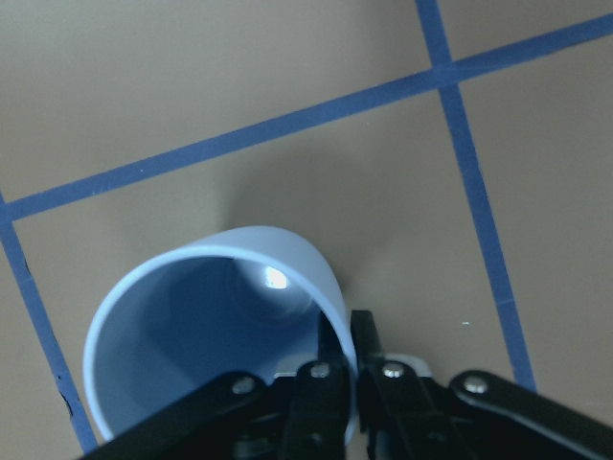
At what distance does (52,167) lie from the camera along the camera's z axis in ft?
0.715

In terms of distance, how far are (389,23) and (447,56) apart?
0.031m

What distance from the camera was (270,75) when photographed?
0.683ft

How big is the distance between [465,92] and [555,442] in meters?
0.161

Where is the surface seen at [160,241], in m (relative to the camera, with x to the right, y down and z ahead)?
(-0.073, 0.005, 0.219)

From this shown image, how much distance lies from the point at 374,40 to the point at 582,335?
0.566 feet

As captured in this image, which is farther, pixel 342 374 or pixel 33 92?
pixel 33 92

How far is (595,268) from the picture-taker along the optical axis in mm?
211

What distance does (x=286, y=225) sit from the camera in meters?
0.215

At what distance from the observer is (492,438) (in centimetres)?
9.9

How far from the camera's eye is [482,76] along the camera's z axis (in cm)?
20.6

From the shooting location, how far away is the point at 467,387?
4.07 inches

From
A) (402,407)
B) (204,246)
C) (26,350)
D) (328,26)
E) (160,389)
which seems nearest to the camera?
(402,407)

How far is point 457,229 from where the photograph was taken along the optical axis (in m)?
0.212

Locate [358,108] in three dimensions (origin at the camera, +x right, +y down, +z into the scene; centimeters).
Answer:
(2.3, -5.7, 20.8)

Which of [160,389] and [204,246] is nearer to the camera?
[204,246]

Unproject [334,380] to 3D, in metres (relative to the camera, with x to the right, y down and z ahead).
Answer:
(0.006, 0.035, 0.105)

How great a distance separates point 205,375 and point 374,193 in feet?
0.363

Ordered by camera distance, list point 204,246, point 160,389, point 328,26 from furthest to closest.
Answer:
point 328,26
point 160,389
point 204,246

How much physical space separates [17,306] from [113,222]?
0.067 m

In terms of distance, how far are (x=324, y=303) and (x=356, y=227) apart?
0.304 feet

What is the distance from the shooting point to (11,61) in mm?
215

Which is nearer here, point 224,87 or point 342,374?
point 342,374
